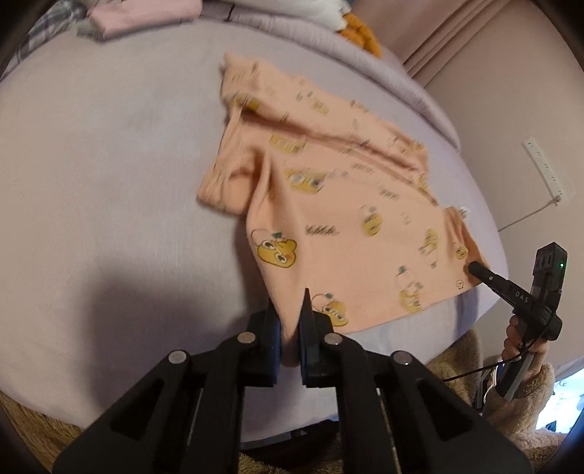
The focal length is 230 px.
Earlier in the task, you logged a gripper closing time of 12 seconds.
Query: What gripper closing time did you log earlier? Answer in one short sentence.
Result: The gripper closing time I logged was 12 seconds.
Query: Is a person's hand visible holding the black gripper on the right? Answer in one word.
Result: Yes
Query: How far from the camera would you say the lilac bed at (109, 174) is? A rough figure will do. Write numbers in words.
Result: Eleven centimetres
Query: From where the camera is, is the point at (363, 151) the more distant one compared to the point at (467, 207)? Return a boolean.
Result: False
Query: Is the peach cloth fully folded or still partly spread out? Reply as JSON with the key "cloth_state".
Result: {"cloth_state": "partly spread out"}
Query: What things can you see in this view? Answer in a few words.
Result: Bed, patterned peach cloth, black grippers, hand, power strip
